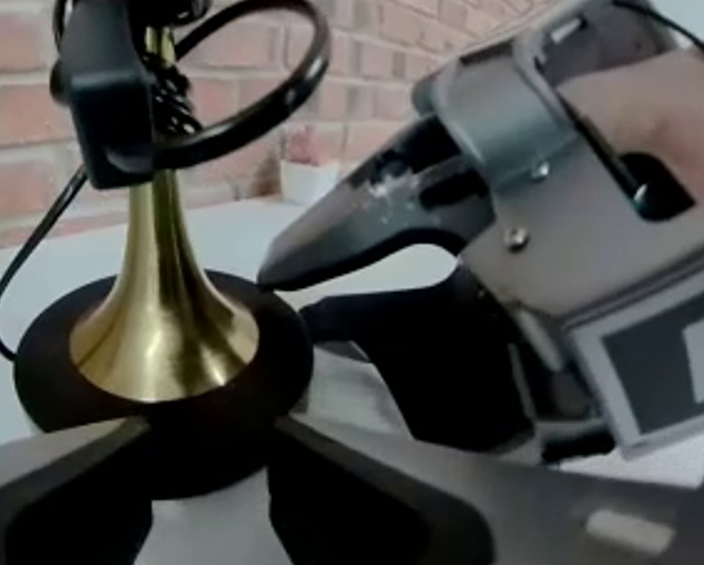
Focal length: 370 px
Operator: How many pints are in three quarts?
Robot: Six pints
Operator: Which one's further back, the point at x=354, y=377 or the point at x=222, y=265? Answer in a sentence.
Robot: That would be the point at x=222, y=265.
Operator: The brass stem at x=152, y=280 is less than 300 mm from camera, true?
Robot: yes
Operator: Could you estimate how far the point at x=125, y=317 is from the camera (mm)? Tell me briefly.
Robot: Estimated at 123 mm.
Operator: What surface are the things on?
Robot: They are on a white, table-like surface.
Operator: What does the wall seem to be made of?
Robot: Brick
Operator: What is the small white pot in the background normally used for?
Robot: Holding a plant
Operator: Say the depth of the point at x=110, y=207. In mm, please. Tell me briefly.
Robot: 280 mm or so.
